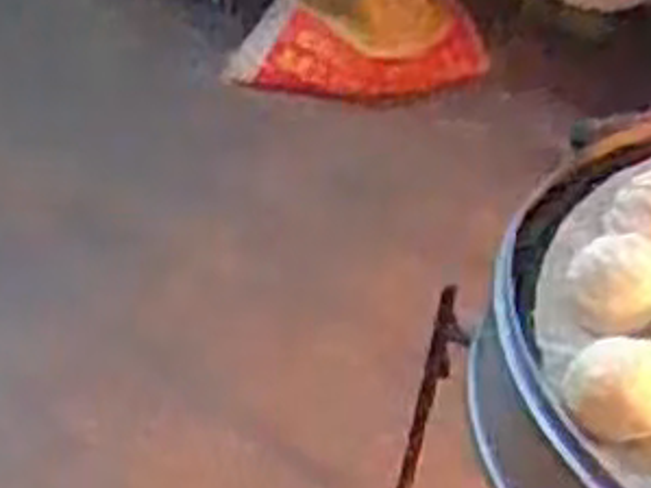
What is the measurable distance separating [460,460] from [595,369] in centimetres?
68.6

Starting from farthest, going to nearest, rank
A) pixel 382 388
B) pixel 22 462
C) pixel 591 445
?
pixel 382 388, pixel 22 462, pixel 591 445

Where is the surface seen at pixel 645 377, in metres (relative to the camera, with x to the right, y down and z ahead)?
(0.205, 0.087, 0.982)

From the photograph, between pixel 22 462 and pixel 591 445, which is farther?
pixel 22 462

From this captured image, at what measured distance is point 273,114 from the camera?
7.850 feet

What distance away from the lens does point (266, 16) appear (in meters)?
2.500

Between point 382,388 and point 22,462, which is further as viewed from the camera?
point 382,388

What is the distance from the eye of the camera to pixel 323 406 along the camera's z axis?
6.453 ft

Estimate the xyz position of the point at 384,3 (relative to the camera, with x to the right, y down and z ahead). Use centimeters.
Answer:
(9.2, -38.7, 243.7)

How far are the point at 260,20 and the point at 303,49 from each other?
87 mm

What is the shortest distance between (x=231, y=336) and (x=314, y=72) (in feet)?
2.042

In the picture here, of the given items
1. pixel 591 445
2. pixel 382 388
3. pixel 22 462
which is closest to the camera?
pixel 591 445

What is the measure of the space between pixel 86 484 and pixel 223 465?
6.86 inches

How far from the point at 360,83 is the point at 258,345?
0.612 meters

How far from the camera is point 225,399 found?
1984mm

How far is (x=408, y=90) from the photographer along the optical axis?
97.85 inches

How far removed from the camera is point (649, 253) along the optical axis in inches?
43.13

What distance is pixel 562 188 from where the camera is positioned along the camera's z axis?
1.257m

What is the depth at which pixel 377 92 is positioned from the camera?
2460mm

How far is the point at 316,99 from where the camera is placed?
2.430m

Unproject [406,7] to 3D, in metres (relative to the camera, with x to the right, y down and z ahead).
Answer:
(0.127, -0.380, 2.439)

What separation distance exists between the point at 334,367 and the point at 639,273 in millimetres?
959
